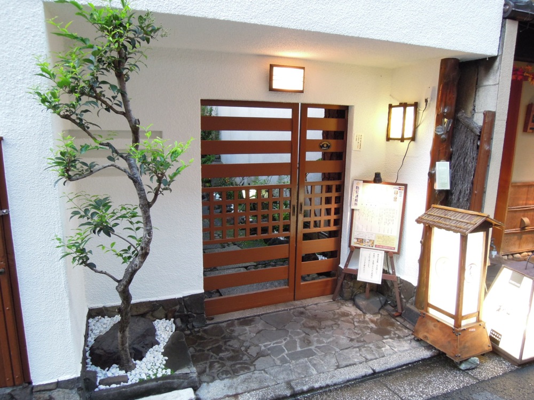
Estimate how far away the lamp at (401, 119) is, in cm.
311.6
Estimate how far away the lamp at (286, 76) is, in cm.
291.9
